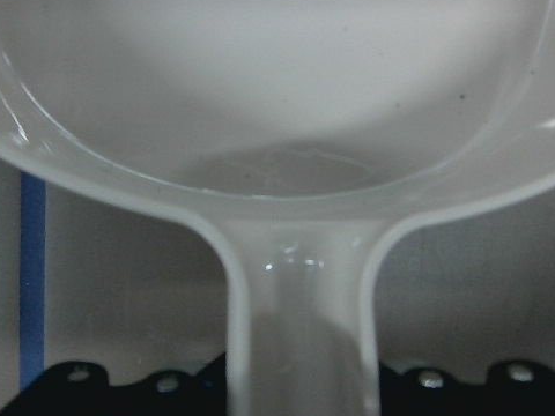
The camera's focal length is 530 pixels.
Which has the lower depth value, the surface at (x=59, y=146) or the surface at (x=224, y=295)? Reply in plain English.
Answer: Depth-wise, of the surface at (x=59, y=146) and the surface at (x=224, y=295), the nearer is the surface at (x=59, y=146).
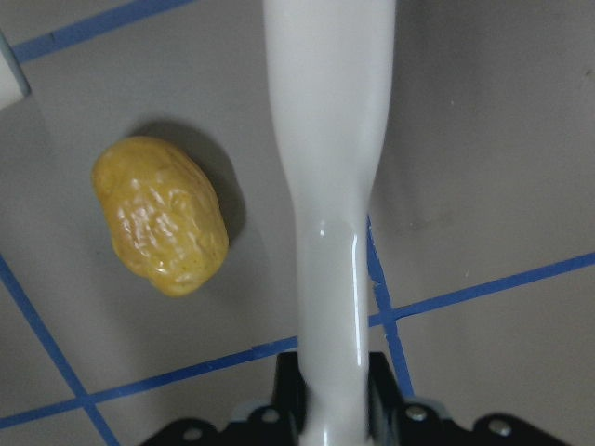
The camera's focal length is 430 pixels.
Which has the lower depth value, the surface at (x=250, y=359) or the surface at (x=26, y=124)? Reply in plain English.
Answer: Depth-wise, of the surface at (x=250, y=359) and the surface at (x=26, y=124), the nearer is the surface at (x=26, y=124).
